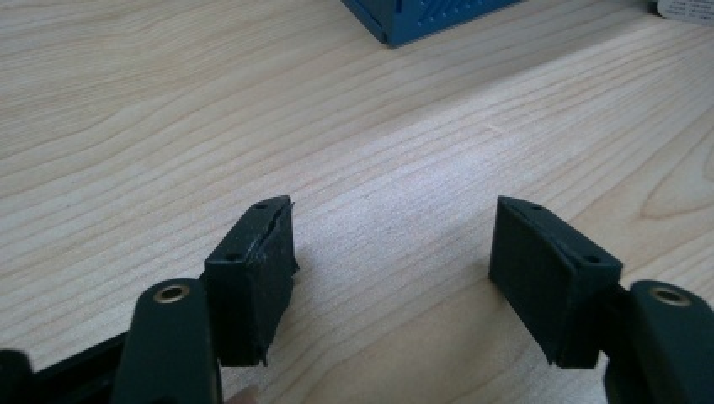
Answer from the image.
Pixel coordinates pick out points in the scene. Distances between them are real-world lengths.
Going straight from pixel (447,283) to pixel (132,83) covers 145 millimetres.
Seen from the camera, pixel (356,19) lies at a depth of 169 millimetres.
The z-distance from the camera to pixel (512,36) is 162 millimetres.
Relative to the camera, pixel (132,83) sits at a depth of 149 millimetres.
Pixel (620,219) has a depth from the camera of 116 millimetres.
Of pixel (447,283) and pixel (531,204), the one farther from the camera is pixel (447,283).
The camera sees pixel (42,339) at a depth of 98 millimetres.
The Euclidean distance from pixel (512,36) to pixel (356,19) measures 71 millimetres.
